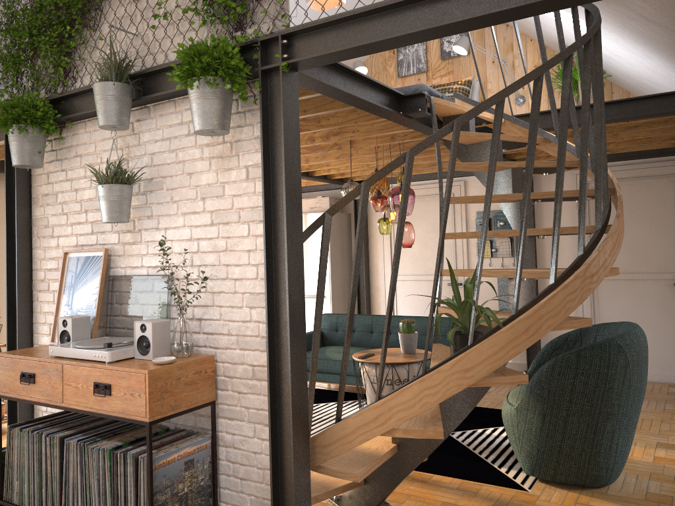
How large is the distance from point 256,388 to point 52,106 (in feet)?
7.56

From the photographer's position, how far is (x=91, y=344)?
3.04m

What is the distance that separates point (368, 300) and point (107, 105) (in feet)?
17.3

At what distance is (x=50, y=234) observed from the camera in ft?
12.5

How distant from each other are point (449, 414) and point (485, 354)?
0.63 m

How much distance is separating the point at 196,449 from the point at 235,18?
2.11 m

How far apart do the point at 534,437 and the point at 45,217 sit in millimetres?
3417

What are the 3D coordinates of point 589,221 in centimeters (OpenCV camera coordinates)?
(279, -8, 647)

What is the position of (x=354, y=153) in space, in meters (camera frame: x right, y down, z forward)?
(0.17, -0.73, 5.68)

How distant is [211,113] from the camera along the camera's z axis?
2.76 meters

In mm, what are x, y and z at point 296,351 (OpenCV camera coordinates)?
(-188, 573, 2711)

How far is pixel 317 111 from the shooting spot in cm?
381

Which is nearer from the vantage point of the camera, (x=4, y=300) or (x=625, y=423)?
(x=625, y=423)

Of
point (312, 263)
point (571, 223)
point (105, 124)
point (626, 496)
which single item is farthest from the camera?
point (312, 263)

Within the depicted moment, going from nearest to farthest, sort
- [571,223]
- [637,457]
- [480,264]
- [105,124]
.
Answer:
[480,264], [105,124], [637,457], [571,223]

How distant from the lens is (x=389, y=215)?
5151mm

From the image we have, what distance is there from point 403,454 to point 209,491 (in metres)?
1.02

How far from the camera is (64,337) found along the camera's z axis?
3301 millimetres

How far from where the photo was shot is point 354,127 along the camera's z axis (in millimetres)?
4683

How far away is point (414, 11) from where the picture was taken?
2429 millimetres

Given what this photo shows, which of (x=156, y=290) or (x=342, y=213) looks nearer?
(x=156, y=290)

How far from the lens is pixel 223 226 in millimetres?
3027

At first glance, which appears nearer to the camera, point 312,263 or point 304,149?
point 304,149
